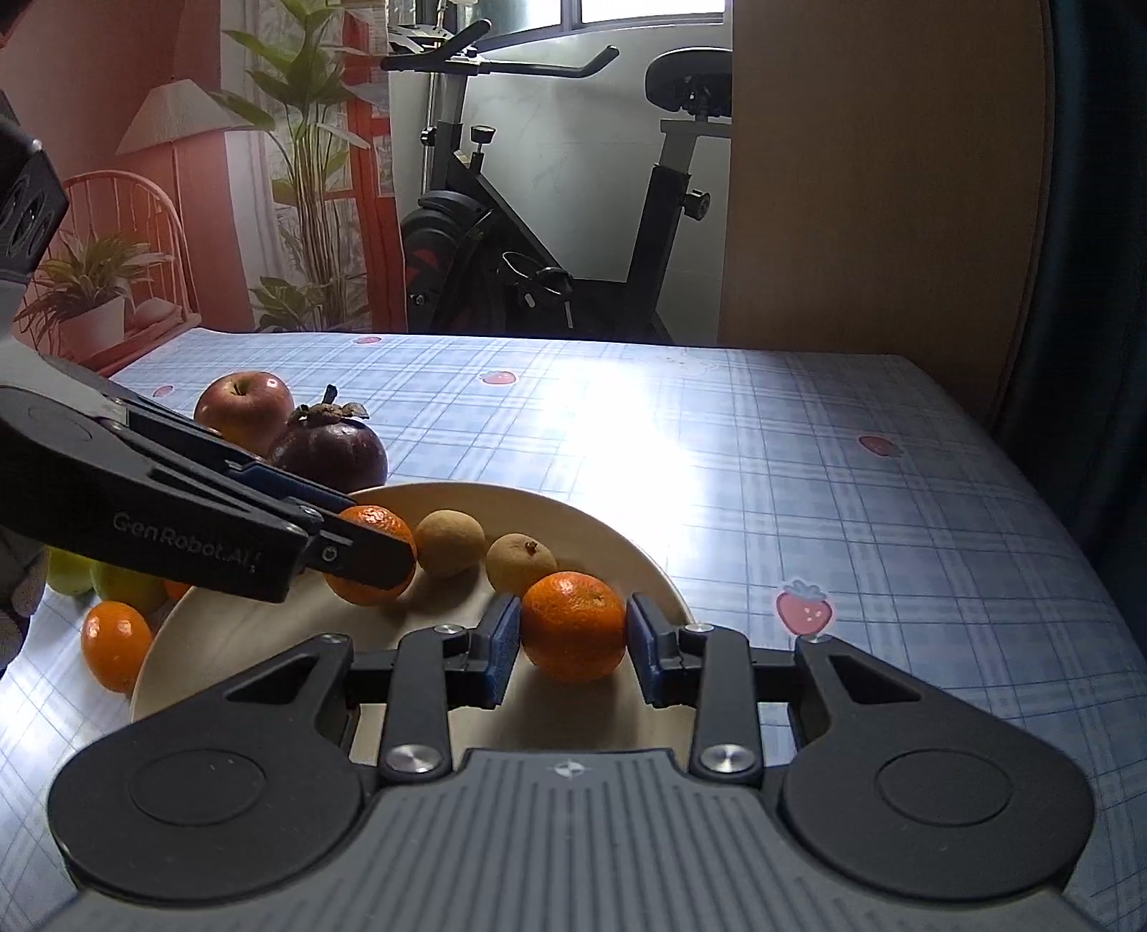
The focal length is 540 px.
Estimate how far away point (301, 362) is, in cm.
44.3
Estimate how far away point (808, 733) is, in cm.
7.1
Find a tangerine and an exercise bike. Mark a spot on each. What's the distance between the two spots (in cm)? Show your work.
Tangerine: at (571, 616), depth ≈ 13.6 cm
Exercise bike: at (479, 273), depth ≈ 114.8 cm
Difference in the image plane ≈ 52.4 cm
Depth difference = 114.8 − 13.6 = 101.2 cm
Distance = √(difference in the image plane² + depth difference²) = √(52.4² + 101.2²) = 114.0 cm
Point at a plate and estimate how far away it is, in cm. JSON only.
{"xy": [213, 635], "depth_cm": 17.1}
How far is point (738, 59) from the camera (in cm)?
38.5
